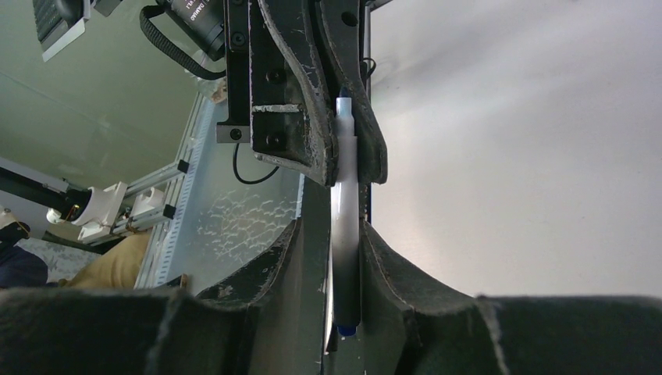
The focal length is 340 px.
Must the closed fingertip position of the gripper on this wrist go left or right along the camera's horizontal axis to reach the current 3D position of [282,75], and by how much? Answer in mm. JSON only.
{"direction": "left", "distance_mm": 23}

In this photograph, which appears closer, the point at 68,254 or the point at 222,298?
the point at 222,298

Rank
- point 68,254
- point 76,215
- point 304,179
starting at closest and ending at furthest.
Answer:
point 304,179 < point 76,215 < point 68,254

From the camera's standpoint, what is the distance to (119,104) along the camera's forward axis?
1588 millimetres

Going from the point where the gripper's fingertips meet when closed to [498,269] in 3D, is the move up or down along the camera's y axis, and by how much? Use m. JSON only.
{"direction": "down", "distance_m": 0.066}

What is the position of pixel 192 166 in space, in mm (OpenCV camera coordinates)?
(-344, -53, 818)

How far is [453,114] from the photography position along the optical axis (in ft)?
1.49

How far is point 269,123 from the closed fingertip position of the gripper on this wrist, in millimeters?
57

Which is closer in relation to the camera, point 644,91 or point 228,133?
point 228,133

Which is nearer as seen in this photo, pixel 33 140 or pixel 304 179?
pixel 304 179

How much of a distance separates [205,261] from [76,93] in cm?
138.1

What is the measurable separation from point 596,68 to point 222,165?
0.65 metres

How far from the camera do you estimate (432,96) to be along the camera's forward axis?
0.49 m

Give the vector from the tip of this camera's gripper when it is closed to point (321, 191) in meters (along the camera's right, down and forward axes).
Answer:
(-0.018, -0.012, 0.378)

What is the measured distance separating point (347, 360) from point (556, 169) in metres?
0.31

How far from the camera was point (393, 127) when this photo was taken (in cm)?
50.5

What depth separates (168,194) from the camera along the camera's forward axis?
825 mm

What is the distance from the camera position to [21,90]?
53.76 inches

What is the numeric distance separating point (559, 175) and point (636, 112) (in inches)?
3.60

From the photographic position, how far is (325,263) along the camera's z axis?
1.518 feet

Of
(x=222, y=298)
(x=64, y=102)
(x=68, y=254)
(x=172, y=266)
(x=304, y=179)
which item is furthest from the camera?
(x=64, y=102)

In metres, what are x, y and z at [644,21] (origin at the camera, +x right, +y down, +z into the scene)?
(0.337, -0.180, 0.363)

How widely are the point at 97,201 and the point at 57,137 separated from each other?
0.98 m

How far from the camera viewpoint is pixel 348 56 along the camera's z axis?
134 mm

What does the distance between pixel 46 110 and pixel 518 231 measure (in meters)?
1.89

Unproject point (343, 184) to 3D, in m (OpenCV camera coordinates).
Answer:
(0.003, -0.001, 0.109)

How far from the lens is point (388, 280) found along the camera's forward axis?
0.08 metres
